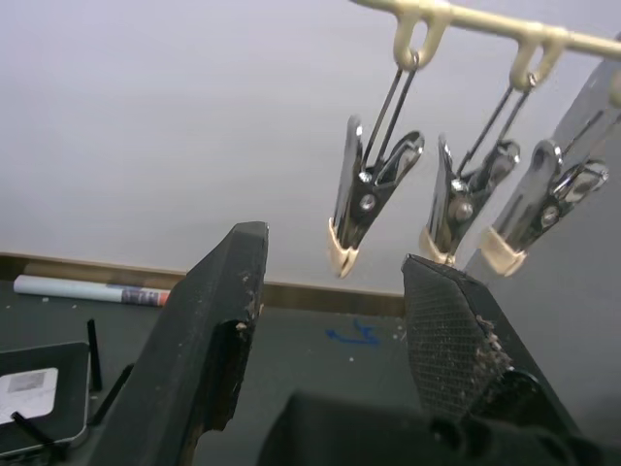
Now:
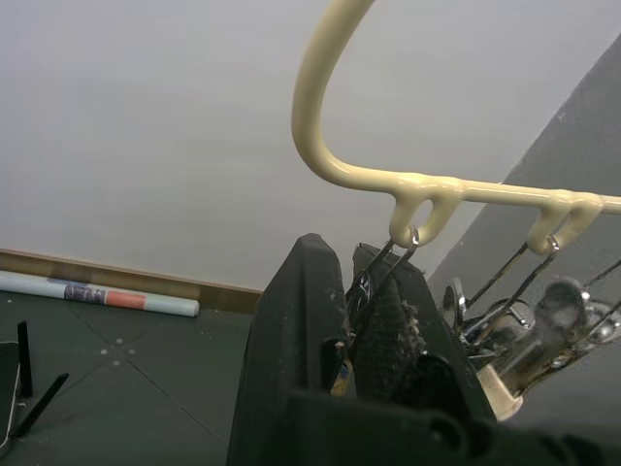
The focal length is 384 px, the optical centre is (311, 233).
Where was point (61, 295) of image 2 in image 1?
[119, 299]
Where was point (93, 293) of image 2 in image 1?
[147, 296]
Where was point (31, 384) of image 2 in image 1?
[100, 380]
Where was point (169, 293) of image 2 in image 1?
hidden
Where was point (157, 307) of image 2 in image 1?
hidden
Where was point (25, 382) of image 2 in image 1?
[96, 377]
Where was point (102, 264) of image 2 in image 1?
[153, 268]
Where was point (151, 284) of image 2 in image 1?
hidden
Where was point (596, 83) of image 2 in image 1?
out of view
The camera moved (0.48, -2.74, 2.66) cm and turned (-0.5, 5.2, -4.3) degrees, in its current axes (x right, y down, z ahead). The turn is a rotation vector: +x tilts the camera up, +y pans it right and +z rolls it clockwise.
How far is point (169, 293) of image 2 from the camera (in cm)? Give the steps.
Match in image 1: hidden, so can't triangulate
Estimated depth: about 94.2 cm
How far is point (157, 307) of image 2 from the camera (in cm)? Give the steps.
Match in image 1: hidden, so can't triangulate
Estimated depth: about 91.1 cm
